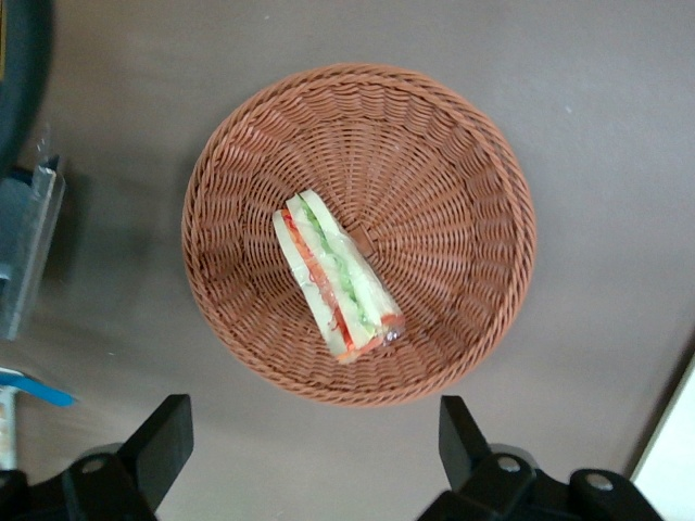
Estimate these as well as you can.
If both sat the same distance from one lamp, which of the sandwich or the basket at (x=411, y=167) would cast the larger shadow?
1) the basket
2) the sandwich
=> 1) the basket
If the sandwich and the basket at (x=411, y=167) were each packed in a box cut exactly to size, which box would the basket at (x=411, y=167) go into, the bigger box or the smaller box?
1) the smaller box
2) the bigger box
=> 2) the bigger box
